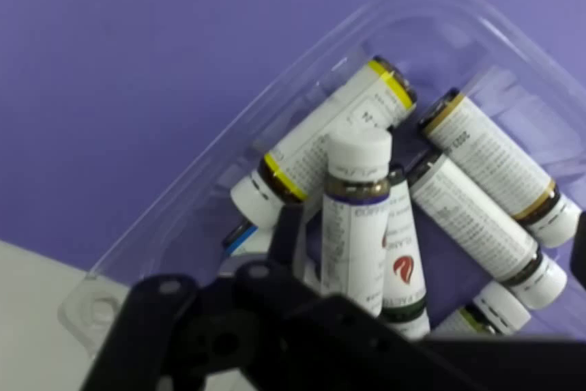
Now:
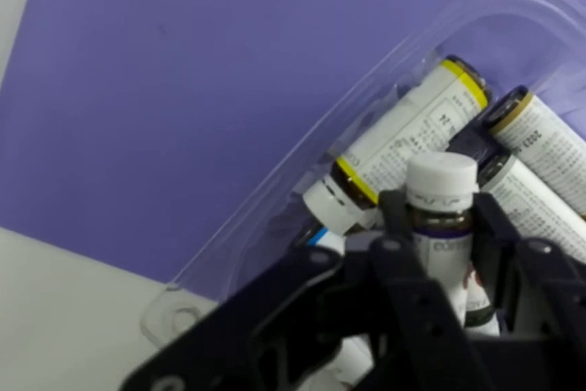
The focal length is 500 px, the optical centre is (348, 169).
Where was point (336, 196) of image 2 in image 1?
[261, 191]
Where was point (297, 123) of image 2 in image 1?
[237, 120]
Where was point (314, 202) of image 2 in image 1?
[240, 197]
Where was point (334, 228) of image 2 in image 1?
[259, 223]
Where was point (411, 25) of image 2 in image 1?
[350, 27]
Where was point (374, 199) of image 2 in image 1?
[298, 195]
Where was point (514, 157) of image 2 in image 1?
[444, 156]
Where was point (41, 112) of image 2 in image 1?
out of view
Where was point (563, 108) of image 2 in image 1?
[494, 110]
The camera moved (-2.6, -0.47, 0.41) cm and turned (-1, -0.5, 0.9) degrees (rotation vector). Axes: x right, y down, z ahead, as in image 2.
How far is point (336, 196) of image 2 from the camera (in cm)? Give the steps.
Match in image 1: (261, 191)
Lens distortion: small
With the camera's turn undone = (261, 191) rotated by (1, 0.5, -0.9) degrees = (266, 184)
Disparity in x = 266 - 336 = -70 px
Pixels from centre = 266 - 348 = -82 px
Depth = (focal length * move right - pixels from centre * move ahead) / disparity = (500 * (-2.6) - (-82) * 0.41) / (-70) = (-1300 - (-33.62)) / (-70) = -1266.38 / (-70) = 18.1 cm
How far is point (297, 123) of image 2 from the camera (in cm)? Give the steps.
Match in image 1: (237, 120)
Lens distortion: small
With the camera's turn undone = (237, 120) rotated by (1, 0.5, -0.9) degrees = (241, 113)
Disparity in x = 241 - 297 = -56 px
Pixels from centre = 241 - 348 = -107 px
Depth = (focal length * move right - pixels from centre * move ahead) / disparity = (500 * (-2.6) - (-107) * 0.41) / (-56) = (-1300 - (-43.87)) / (-56) = -1256.13 / (-56) = 22.4 cm
